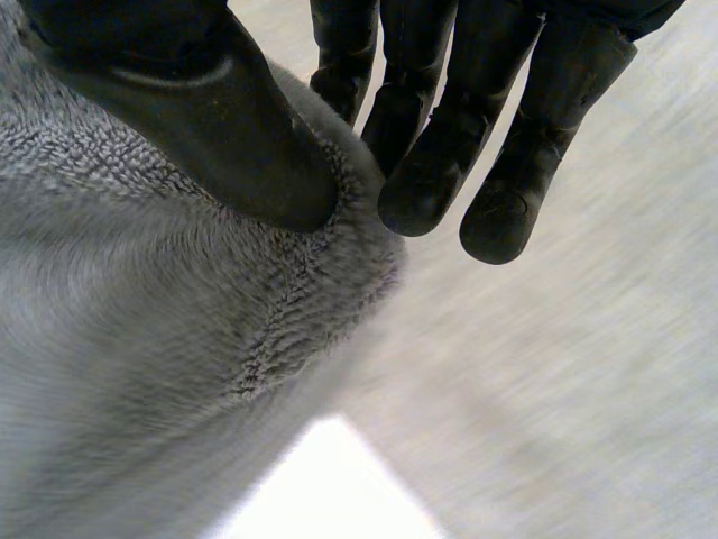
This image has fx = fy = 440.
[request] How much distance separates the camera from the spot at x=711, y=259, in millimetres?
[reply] Somewhere near 433 millimetres.
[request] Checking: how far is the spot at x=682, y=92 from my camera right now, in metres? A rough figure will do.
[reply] Looks like 0.44 metres.
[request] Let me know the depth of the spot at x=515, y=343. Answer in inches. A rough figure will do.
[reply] Somewhere near 20 inches.
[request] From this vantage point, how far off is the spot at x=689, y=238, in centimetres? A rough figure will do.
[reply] Maybe 44 centimetres.
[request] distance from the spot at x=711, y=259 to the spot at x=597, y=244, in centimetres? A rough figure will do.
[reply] Best guess: 10 centimetres.
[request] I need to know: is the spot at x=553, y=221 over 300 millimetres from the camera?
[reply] yes
